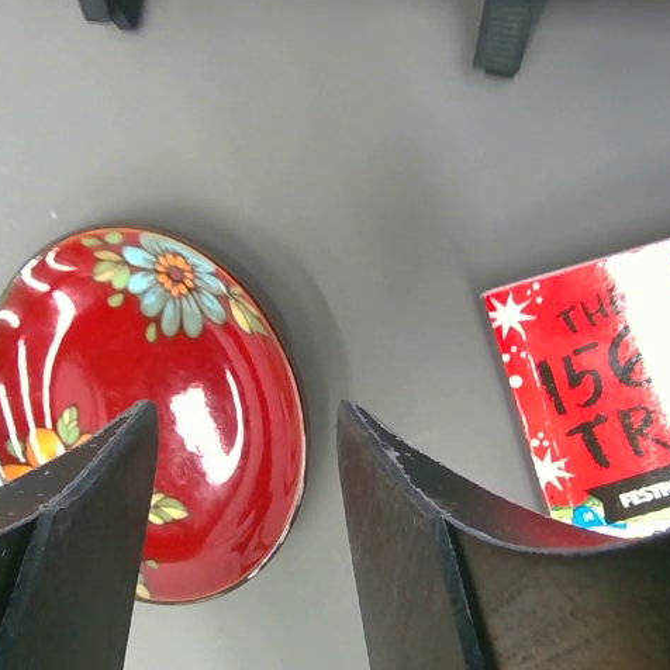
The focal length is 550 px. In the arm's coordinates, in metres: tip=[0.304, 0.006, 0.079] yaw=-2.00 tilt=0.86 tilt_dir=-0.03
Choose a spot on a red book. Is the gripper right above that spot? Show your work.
Red book: pixel (603, 338)
Where the gripper would land: (306, 381)
Error right in the image ≈ 0.089 m
Error up in the image ≈ 0.021 m
Image right, in the arm's axes = (cos(yaw), sin(yaw)) = (cos(-2.00), sin(-2.00)) = (-0.416, -0.909)
Image up, in the arm's axes = (-sin(yaw), cos(yaw)) = (0.909, -0.416)
Move = error right × image right + error up × image up = 0.089 × (-0.416, -0.909) + 0.021 × (0.909, -0.416) = (-0.018, -0.090) m
Goal = tip + move = (0.304, 0.006) + (-0.018, -0.090) = (0.286, -0.084) m
Distance to move = √((-0.018)² + (-0.090)²) = 0.092 m
Lined up (within 0.02 m)? 0.092 ≥ 0.02, so no
